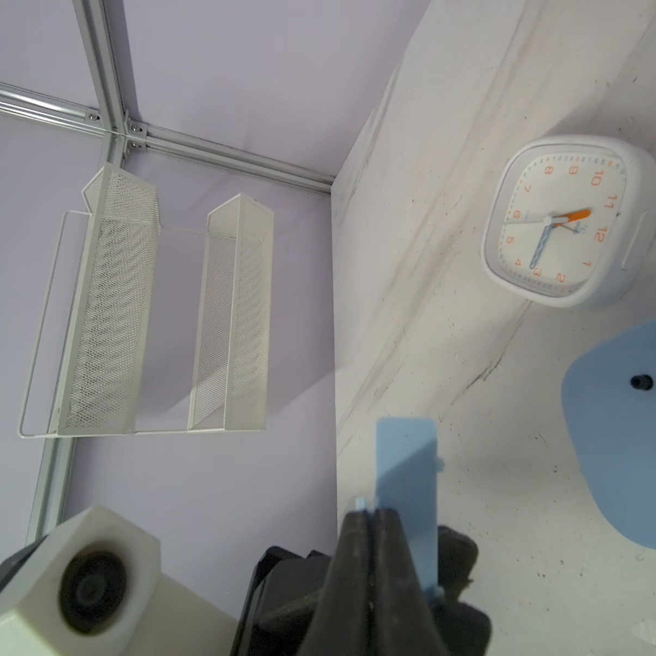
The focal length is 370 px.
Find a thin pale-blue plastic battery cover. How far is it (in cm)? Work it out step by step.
Location: (404, 460)
Endpoints: (375, 506), (436, 507)
Size in the image = √((436 - 375)² + (507 - 506)²) = 61 px
True size ≈ 1.6 cm
Depth = focal length · true size / size in the image = 370 · 1.6 / 61 = 9.7 cm
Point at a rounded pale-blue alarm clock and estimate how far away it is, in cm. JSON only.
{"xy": [644, 470], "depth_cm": 16.7}
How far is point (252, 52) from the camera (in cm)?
53.8
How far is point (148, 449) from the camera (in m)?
0.56
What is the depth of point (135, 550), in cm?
12.4
